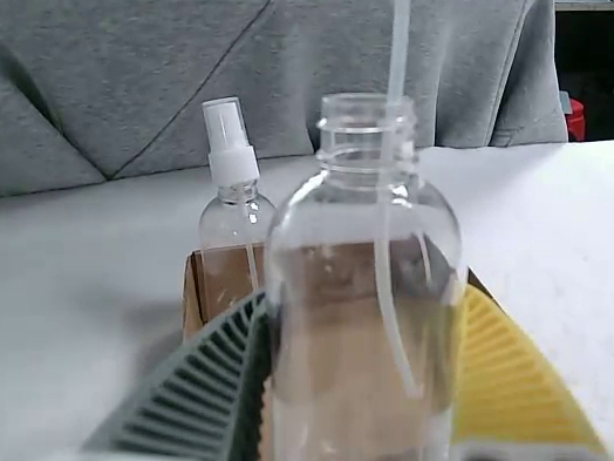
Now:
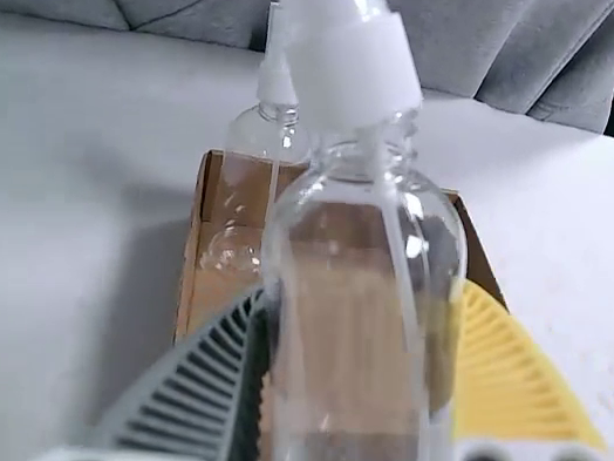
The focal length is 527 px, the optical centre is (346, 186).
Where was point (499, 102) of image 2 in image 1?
[460, 142]
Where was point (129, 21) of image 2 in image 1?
[104, 172]
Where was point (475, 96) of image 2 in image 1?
[435, 143]
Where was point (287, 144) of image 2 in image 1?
[254, 220]
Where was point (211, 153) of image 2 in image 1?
[194, 254]
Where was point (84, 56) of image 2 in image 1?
[72, 215]
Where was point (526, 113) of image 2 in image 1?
[488, 144]
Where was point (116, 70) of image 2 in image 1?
[102, 218]
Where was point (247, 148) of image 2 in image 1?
[218, 234]
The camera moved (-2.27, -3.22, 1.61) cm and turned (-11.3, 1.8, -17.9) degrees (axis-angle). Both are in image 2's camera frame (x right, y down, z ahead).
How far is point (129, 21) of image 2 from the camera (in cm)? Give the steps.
Match in image 1: (104, 172)
Lens distortion: small
Without the rotation = (104, 172) rotated by (11.3, -1.8, 17.9) degrees = (107, -15)
Shift in y = -15 − 21 = -36 px
Pixels from centre = -15 − 186 = -201 px
Depth = (focal length × move down − pixels from centre × move ahead) ÷ shift = (527 × (-3.22) − (-201) × 1.61) ÷ (-36) = (-1696.94 − (-323.61)) ÷ (-36) = -1373.33 ÷ (-36) = 38.1 cm
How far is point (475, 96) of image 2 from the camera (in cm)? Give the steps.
Match in image 1: (435, 143)
Lens distortion: small
Without the rotation = (435, 143) rotated by (11.3, -1.8, 17.9) degrees = (446, 66)
Shift in y = 66 − 96 = -30 px
Pixels from centre = 66 − 186 = -120 px
Depth = (focal length × move down − pixels from centre × move ahead) ÷ shift = (527 × (-3.22) − (-120) × 1.61) ÷ (-30) = (-1696.94 − (-193.2)) ÷ (-30) = -1503.74 ÷ (-30) = 50.1 cm
